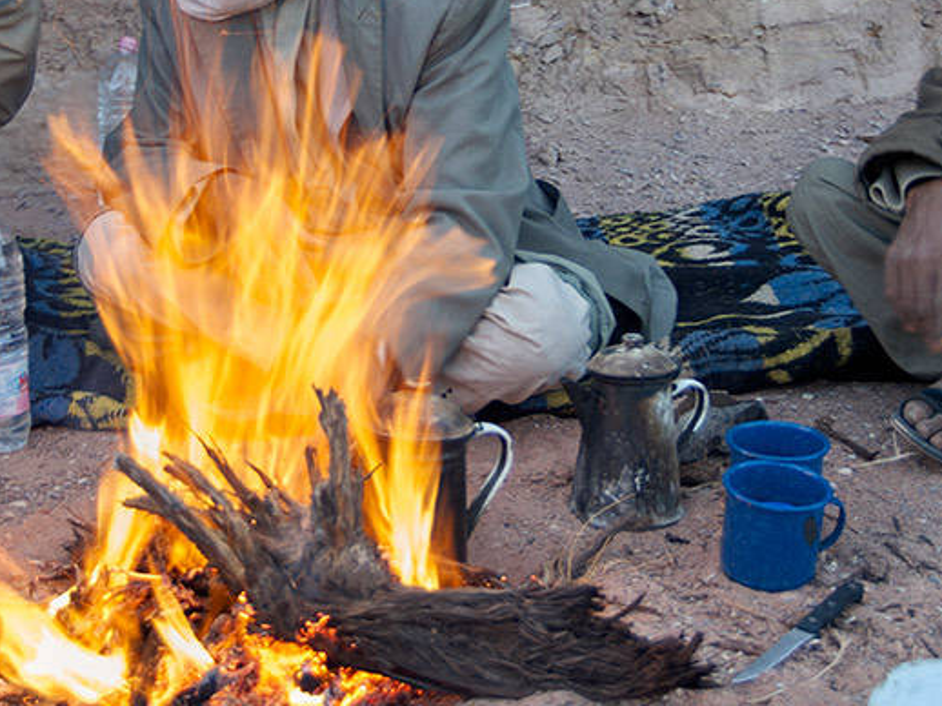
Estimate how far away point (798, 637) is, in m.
2.875
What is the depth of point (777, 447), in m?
3.248
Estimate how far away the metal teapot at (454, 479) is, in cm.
300.8
